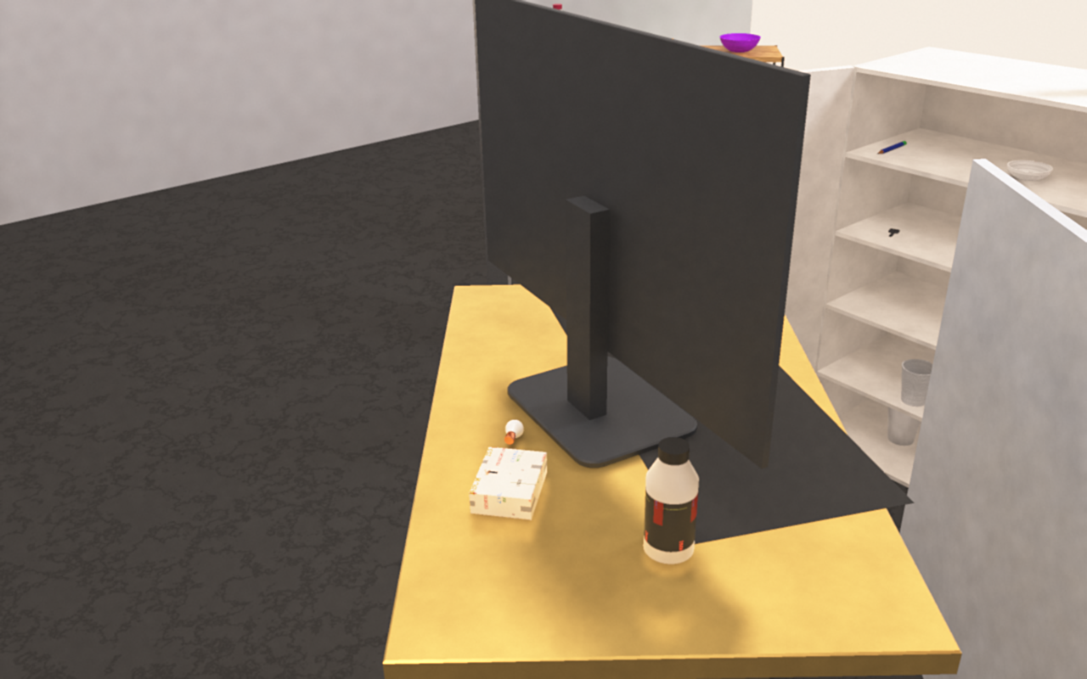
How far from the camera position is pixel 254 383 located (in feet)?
8.903

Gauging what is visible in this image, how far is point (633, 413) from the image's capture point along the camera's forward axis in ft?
3.878

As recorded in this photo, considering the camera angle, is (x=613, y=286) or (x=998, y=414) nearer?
(x=613, y=286)

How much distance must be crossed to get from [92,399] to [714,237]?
2273mm

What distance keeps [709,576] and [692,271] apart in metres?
0.303

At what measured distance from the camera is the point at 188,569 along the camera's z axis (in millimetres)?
2014

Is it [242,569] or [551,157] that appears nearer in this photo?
[551,157]

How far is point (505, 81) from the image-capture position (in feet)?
3.966

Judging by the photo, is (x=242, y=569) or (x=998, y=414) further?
(x=242, y=569)

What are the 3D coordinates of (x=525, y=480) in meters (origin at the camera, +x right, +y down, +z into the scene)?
(-0.020, 0.154, 1.032)

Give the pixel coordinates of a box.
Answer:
(509, 483)

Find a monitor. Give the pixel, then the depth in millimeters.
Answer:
(641, 224), 1008 millimeters

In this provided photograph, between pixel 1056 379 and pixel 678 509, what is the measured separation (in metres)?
0.645

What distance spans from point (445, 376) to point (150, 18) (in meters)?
3.419

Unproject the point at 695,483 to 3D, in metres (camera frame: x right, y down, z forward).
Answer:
(0.147, 0.140, 0.919)

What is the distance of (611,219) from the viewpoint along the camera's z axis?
1061 millimetres

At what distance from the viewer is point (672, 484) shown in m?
0.910

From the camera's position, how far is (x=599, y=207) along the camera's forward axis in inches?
41.81

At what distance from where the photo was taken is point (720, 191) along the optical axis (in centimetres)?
87.5
